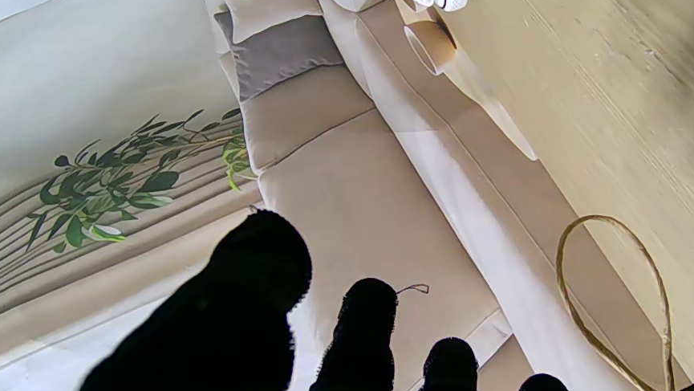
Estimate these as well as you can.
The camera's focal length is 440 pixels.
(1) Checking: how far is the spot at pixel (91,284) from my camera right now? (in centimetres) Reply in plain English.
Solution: It's roughly 62.2 centimetres from the lens.
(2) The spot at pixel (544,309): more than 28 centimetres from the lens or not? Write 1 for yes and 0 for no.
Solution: 1
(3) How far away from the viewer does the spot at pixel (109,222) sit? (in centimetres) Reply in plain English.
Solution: Close to 67.4 centimetres.
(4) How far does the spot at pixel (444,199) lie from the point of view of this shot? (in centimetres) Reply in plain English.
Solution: It's about 55.8 centimetres away.
